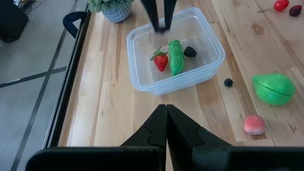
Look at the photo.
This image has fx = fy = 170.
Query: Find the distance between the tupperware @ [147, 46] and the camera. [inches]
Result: 16.5
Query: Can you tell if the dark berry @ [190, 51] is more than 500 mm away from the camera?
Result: No
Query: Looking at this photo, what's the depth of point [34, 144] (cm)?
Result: 163.5
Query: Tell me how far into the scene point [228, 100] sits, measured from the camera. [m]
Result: 0.294
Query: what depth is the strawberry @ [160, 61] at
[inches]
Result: 14.4
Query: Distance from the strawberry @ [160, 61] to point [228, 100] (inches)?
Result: 6.2
